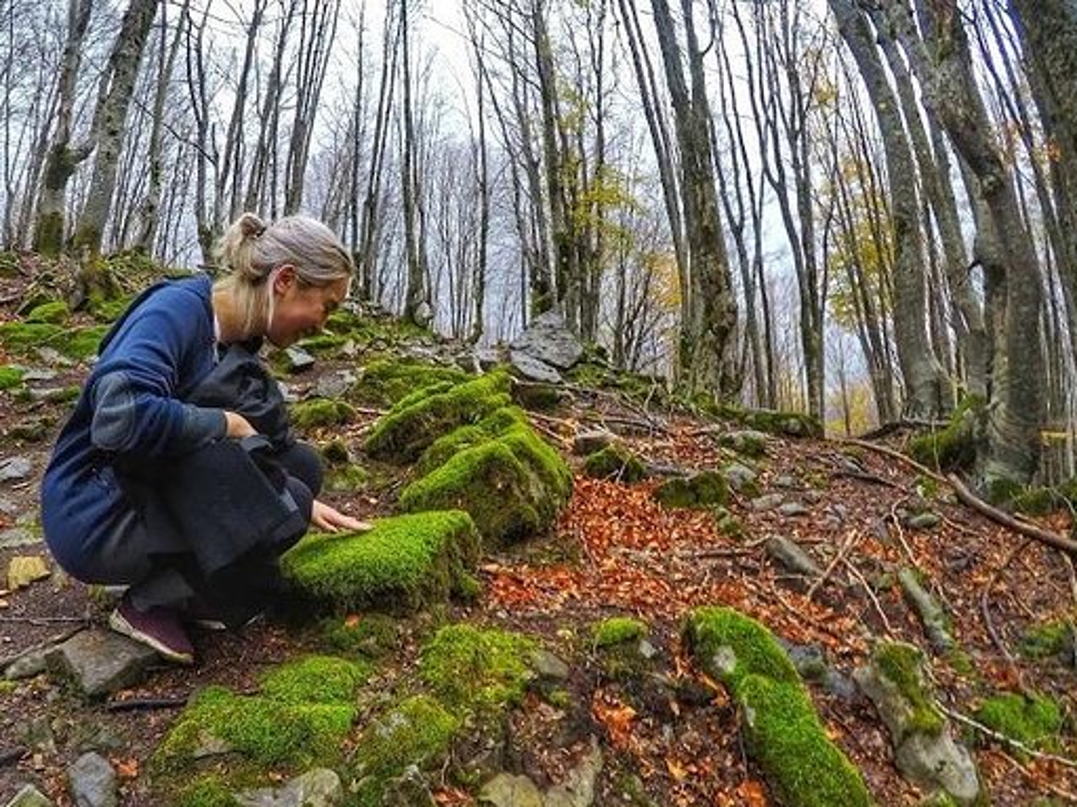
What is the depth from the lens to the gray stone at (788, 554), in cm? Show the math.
Edges: (766, 538), (817, 577)
Actual size across the view ≈ 31.5 cm
Size in pixels = sqrt((817 - 766)^2 + (577 - 538)^2) = 64 px
Focal length ≈ 860 px
Distance from the camera = focal length * actual size / size in pixels = 860 * 31.5 / 64 = 423.3 cm
